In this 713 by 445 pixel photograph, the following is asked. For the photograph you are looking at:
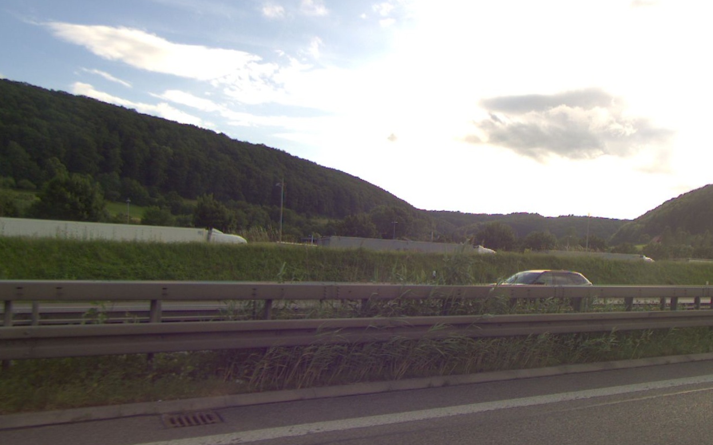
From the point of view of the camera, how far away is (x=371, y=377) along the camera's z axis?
22.5 feet

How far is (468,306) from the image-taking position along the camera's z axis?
810 cm

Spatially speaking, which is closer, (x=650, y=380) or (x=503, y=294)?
(x=650, y=380)

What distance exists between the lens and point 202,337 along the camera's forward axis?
20.9 feet

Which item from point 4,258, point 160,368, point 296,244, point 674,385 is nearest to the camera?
point 160,368

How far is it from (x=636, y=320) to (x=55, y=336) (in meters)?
8.70

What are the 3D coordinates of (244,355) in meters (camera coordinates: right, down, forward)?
(-1.34, 1.54, 6.80)

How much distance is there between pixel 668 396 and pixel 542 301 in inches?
130

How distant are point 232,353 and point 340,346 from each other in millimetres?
1325

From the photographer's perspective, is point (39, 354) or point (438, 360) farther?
point (438, 360)

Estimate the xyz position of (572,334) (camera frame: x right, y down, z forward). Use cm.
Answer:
(348, 173, 871)

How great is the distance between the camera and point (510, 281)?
946cm

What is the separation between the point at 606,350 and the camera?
8.76 metres

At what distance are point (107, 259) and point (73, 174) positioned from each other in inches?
1798

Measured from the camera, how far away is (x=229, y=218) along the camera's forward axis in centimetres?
7526

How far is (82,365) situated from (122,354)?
17.8 inches

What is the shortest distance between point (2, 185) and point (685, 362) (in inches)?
2569

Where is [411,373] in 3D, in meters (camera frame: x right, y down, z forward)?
(0.71, 1.88, 7.17)

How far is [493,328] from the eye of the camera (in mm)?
8029

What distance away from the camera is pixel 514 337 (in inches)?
324

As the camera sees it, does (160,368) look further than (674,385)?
No

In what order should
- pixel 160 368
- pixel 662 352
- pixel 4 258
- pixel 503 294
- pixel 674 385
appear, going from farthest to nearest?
pixel 4 258 → pixel 662 352 → pixel 503 294 → pixel 674 385 → pixel 160 368

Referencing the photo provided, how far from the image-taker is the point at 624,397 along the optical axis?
6243 millimetres
